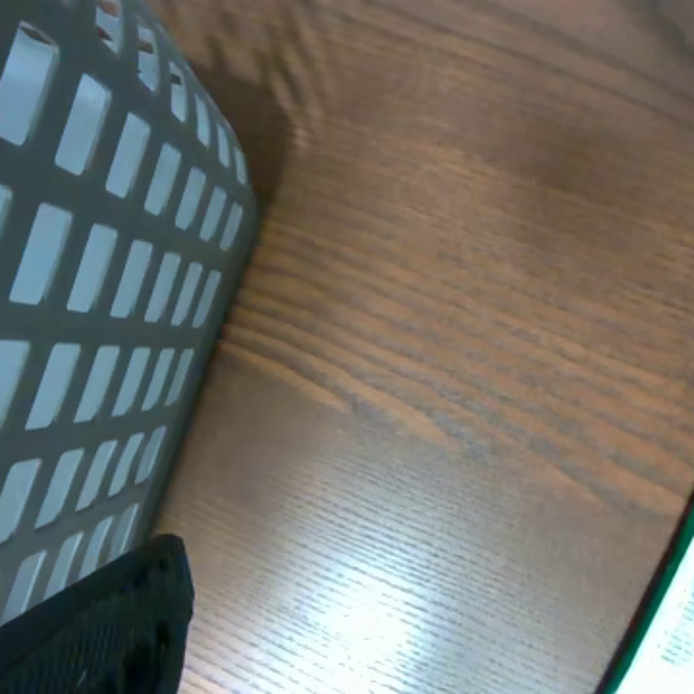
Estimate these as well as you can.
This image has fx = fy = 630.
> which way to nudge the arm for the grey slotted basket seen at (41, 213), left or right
I'd say left.
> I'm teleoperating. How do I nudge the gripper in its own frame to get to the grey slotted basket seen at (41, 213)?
It's 10.0 cm left, 3.4 cm up and 8.4 cm forward.
